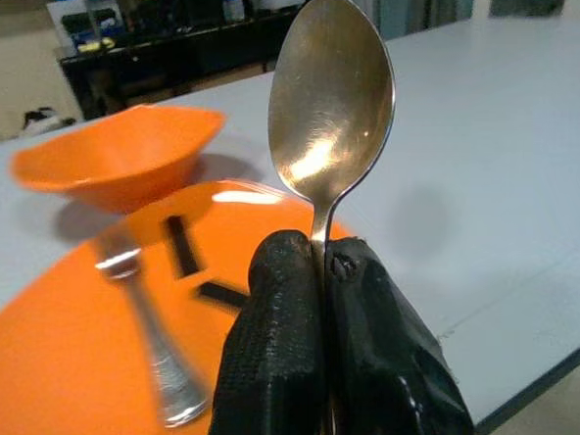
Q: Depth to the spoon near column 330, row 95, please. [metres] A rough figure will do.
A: ~0.12 metres.
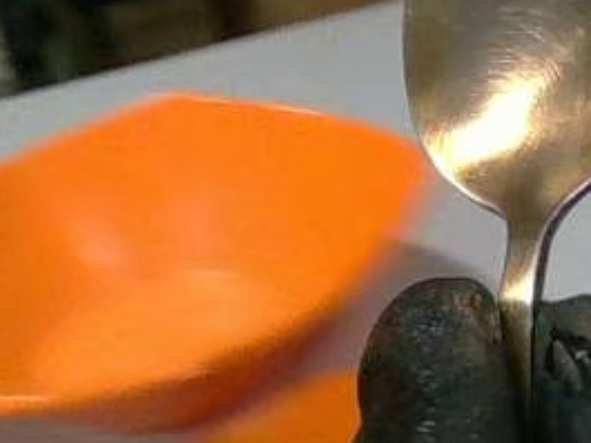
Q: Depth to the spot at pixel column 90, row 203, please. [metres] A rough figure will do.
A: ~0.36 metres.
